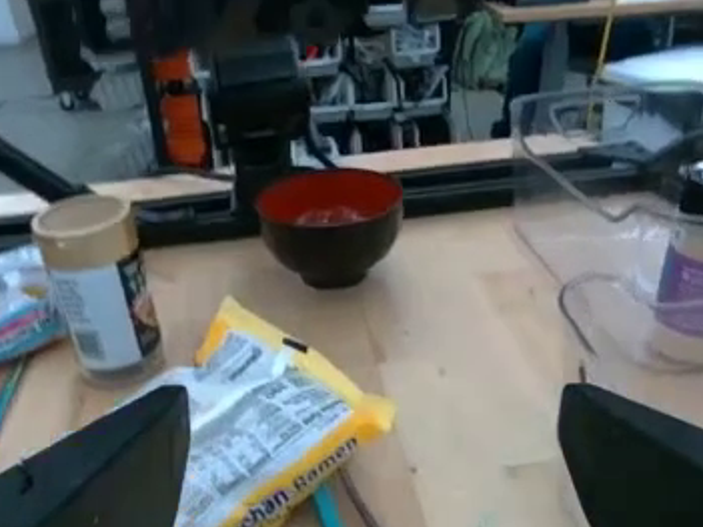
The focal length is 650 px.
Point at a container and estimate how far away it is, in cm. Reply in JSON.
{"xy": [87, 227], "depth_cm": 36.9}
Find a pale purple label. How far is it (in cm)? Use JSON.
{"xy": [695, 281], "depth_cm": 35.9}
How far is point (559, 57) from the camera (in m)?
2.287
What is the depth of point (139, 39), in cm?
24.5
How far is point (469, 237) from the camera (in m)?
0.561
